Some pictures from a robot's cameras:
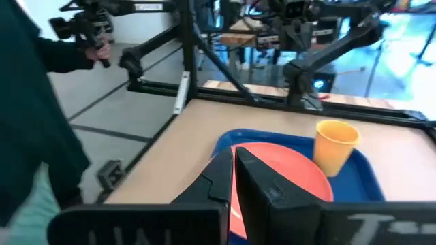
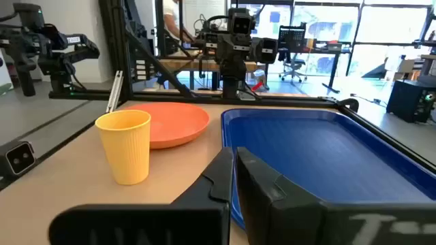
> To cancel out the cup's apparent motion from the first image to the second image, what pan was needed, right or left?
Left
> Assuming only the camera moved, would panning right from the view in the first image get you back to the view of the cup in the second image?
Yes
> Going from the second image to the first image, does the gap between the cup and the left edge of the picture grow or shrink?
Grow
